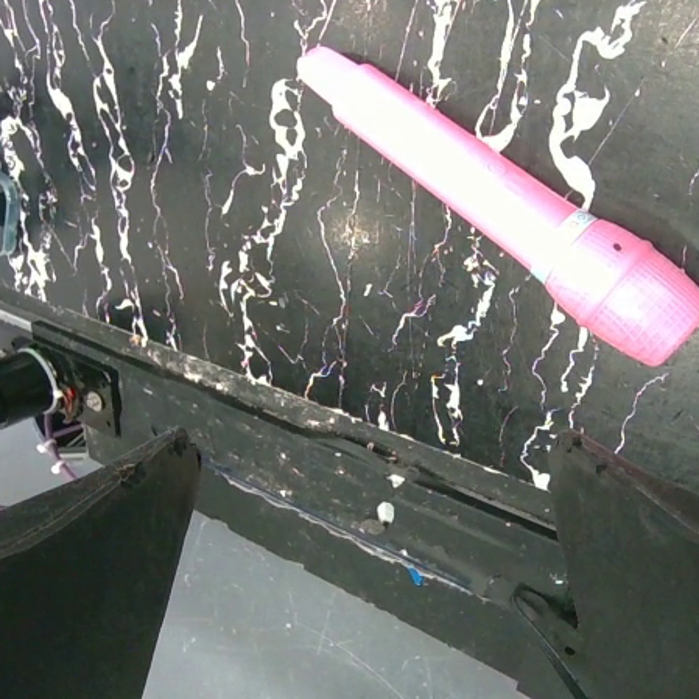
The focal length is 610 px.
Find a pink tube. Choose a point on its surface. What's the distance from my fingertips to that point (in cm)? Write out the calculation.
Where the fingertips would meet: pixel (371, 441), depth ≈ 14.9 cm
Pink tube: pixel (623, 291), depth ≈ 25.0 cm
Ahead = object depth − fingertip depth = 25.0 − 14.9 = 10.1 cm
Right of the fingertips ≈ 10.3 cm
Down from the fingertips ≈ -4.8 cm
Total distance = √(ahead² + right² + down²) = √(10.1² + 10.3² + (-4.8)²) = 15.2 cm
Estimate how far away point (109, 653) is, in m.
0.10
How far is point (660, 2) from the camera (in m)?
0.25
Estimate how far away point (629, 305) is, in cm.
25.0
